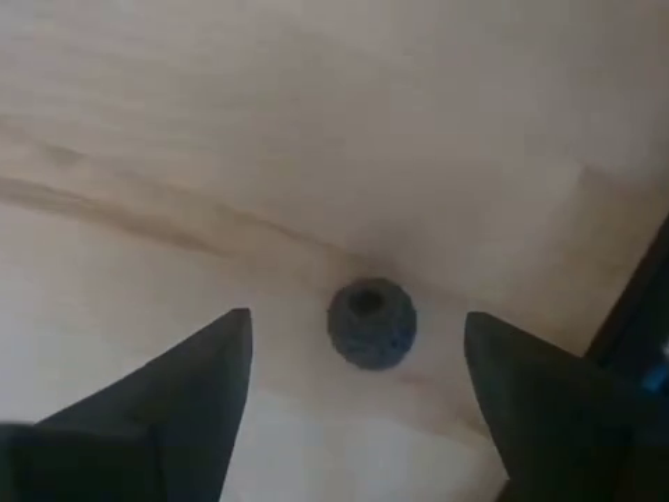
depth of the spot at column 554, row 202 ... 13 cm
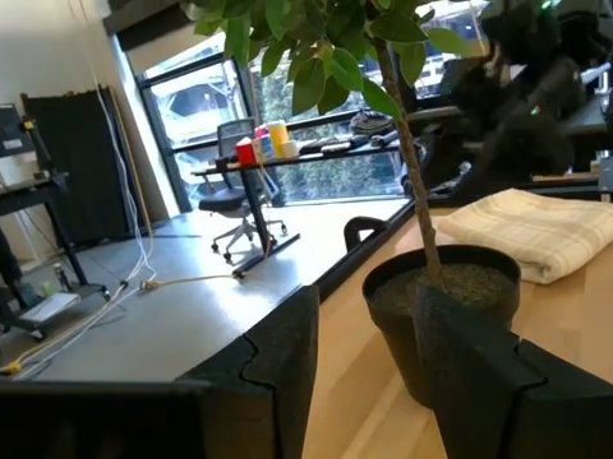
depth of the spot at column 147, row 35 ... 431 cm
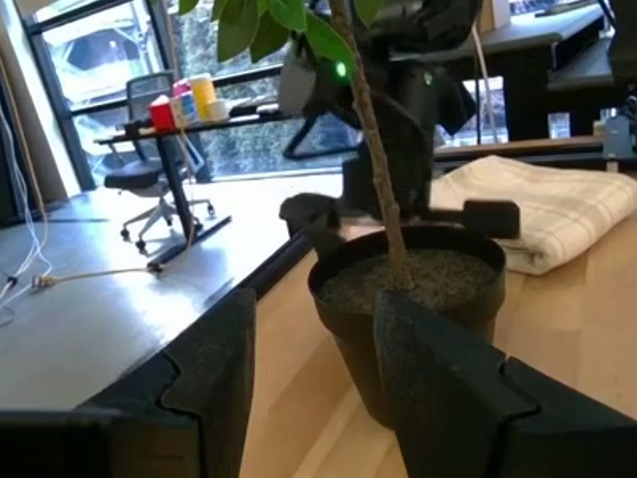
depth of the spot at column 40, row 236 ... 391 cm
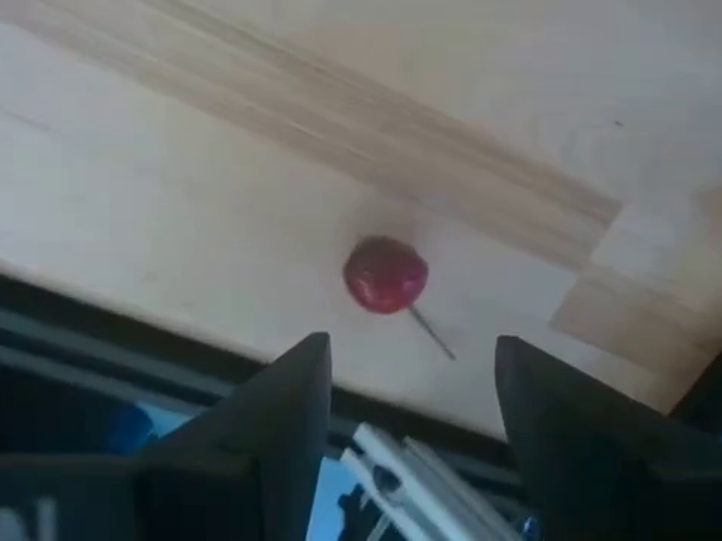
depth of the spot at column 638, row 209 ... 15 cm
